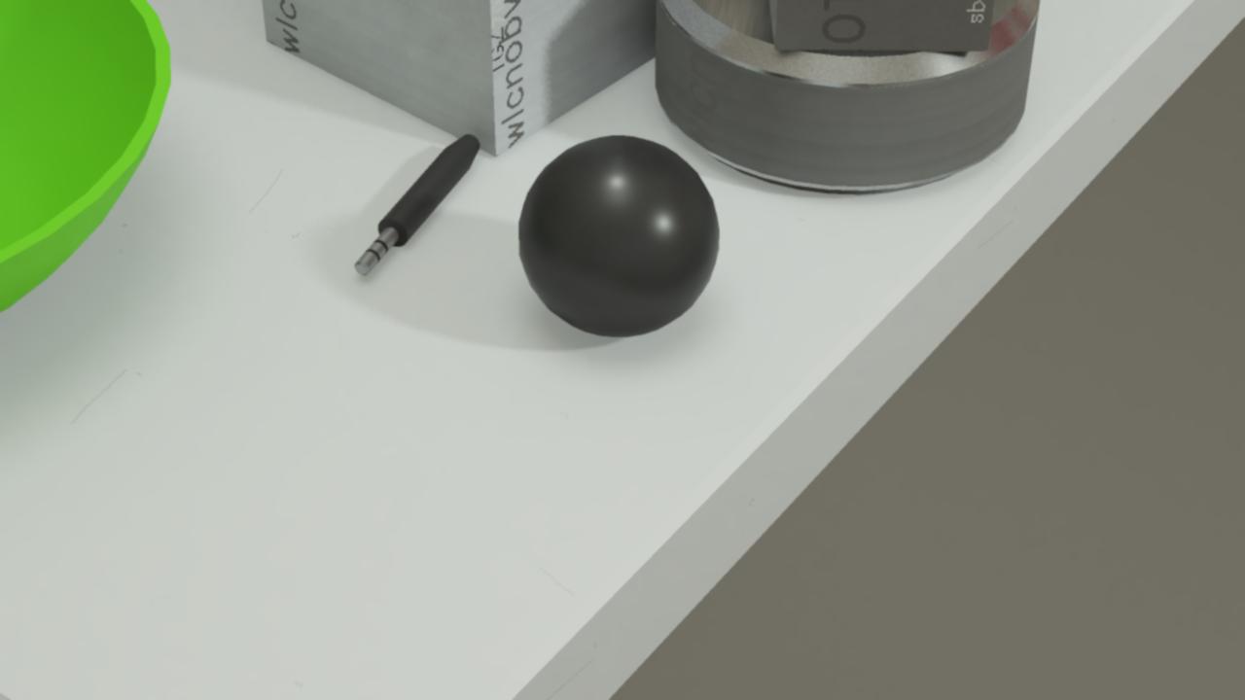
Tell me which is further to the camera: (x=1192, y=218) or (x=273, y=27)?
(x=1192, y=218)

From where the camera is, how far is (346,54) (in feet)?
1.689

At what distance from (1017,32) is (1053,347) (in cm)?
140.2

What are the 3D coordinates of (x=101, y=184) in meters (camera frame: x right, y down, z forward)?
(-0.097, -0.031, 0.418)

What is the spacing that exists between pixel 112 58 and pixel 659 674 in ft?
3.743

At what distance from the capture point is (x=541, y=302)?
0.457m

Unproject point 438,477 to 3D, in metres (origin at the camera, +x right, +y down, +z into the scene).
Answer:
(-0.034, 0.024, 0.416)

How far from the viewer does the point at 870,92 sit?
0.466m

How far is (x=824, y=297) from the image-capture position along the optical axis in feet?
1.507

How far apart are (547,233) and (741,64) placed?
0.231 feet

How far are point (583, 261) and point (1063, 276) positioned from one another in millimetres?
1554

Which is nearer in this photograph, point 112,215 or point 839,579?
point 112,215

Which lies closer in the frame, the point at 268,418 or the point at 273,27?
the point at 268,418

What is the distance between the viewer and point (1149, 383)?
181.8 cm

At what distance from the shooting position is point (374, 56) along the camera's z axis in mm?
508

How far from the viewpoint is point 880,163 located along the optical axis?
478 mm

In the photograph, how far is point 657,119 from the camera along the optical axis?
510 mm

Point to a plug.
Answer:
(420, 200)
